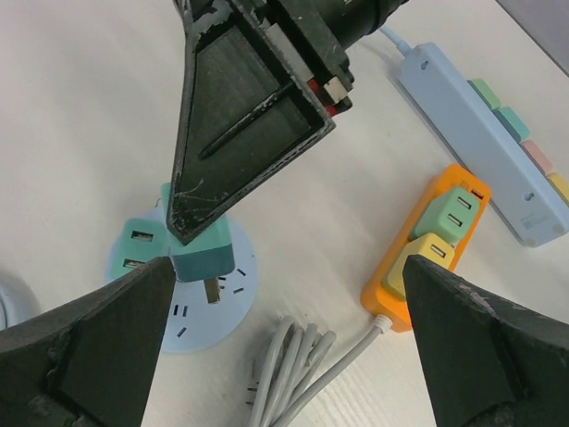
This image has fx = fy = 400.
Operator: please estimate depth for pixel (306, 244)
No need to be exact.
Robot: 0.34 m.
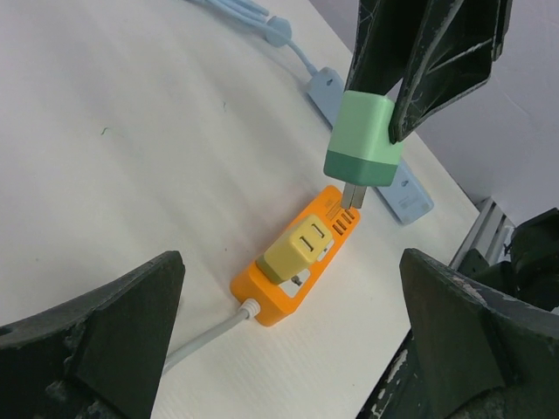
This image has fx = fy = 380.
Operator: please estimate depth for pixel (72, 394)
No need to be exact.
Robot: 0.08 m.
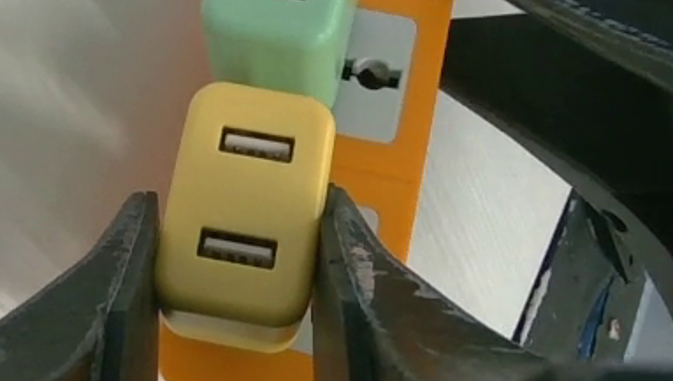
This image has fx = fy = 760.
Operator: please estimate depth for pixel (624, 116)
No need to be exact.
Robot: 0.22 m.
